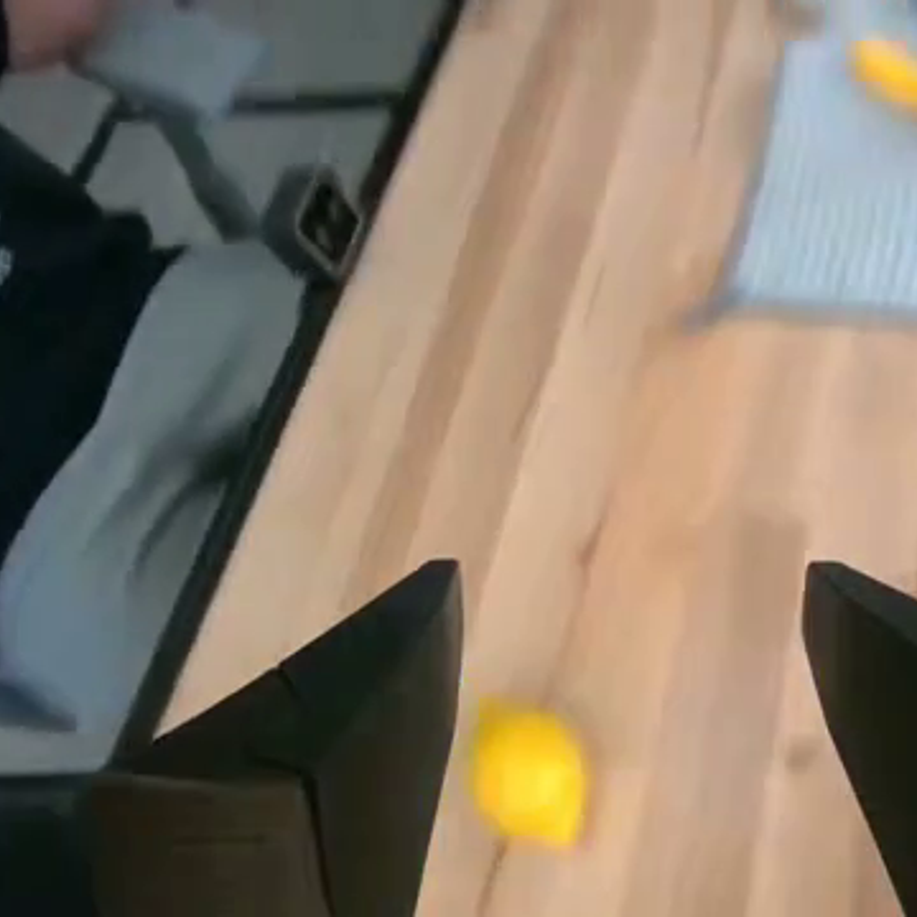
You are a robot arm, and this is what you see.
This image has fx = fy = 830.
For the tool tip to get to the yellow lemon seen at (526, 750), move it 1.1 inches left, 5.6 inches down and 5.5 inches forward.
